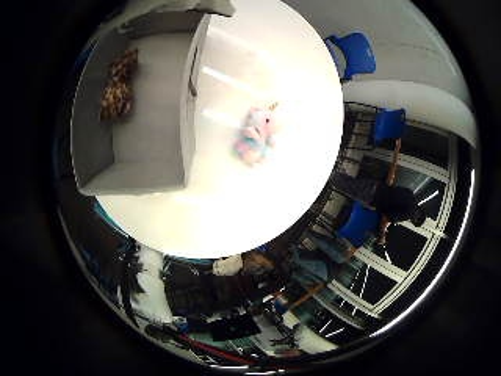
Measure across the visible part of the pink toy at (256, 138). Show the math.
Physical size ≈ 15.0 cm
Edge pixels: (246, 162), (270, 107)
Size in pixels = sqrt((270 - 246)^2 + (162 - 107)^2) = 60 px
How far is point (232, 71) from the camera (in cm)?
25.4
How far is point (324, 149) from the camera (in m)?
0.52
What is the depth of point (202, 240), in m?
0.32
